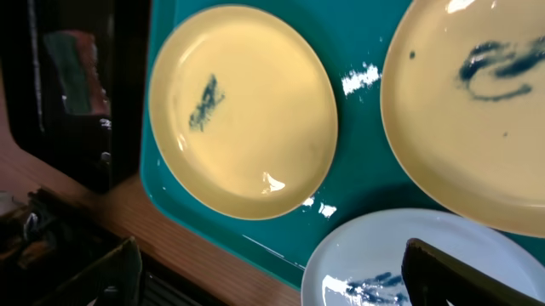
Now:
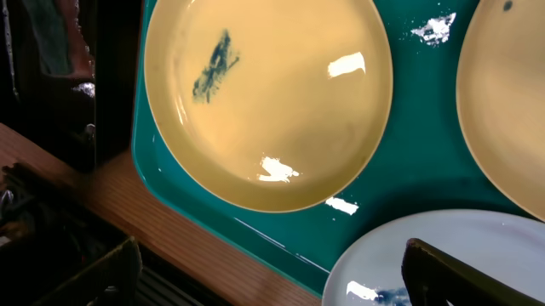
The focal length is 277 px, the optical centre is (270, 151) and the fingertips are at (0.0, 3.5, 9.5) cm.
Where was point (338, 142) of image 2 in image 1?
[304, 160]
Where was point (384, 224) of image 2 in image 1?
[345, 224]
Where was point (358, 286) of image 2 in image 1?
[332, 279]
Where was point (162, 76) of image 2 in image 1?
[164, 110]
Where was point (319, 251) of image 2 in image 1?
[300, 251]
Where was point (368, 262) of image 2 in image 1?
[338, 257]
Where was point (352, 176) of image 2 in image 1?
[316, 186]
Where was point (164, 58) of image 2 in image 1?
[165, 96]
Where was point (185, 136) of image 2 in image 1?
[184, 159]
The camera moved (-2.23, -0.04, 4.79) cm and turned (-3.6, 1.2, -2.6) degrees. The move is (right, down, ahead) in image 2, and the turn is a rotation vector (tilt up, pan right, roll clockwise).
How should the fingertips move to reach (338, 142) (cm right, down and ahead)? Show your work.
Same point in image 1: (304, 160)
Lens distortion: small
With the camera's turn undone = (304, 160) rotated by (3.6, -1.2, 2.6) degrees = (298, 144)
Shift in x = 298 - 338 = -40 px
Pixels from centre = 298 - 270 = 28 px
Depth = (focal length * move right - pixels from centre * move ahead) / shift = (277 * (-2.23) - 28 * 4.79) / (-40) = (-617.71 - 134.12) / (-40) = -751.83 / (-40) = 18.8 cm
Right of the camera = (x - centre x) * depth / focal length = (338 - 270) * 18.8 / 277 = 4.6 cm
Down from the camera = (y - centre y) * depth / focal length = (142 - 151) * 18.8 / 277 = -0.6 cm
Offset = (right, down, depth) - fingertips = (4.6, -0.6, 18.8) - (0.0, 3.5, 9.5) = (4.6, -4.1, 9.3) cm
Between the fingers? no
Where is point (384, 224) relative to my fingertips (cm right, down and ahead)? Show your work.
Same point in image 1: (345, 224)
Lens distortion: small
With the camera's turn undone = (345, 224) rotated by (3.6, -1.2, 2.6) degrees = (335, 208)
Shift in x = 335 - 384 = -49 px
Pixels from centre = 335 - 270 = 65 px
Depth = (focal length * move right - pixels from centre * move ahead) / shift = (277 * (-2.23) - 65 * 4.79) / (-49) = (-617.71 - 311.35) / (-49) = -929.06 / (-49) = 19.0 cm
Right of the camera = (x - centre x) * depth / focal length = (384 - 270) * 19.0 / 277 = 7.8 cm
Down from the camera = (y - centre y) * depth / focal length = (224 - 151) * 19.0 / 277 = 5.0 cm
Offset = (right, down, depth) - fingertips = (7.8, 5.0, 19.0) - (0.0, 3.5, 9.5) = (7.8, 1.5, 9.5) cm
Between the fingers? no
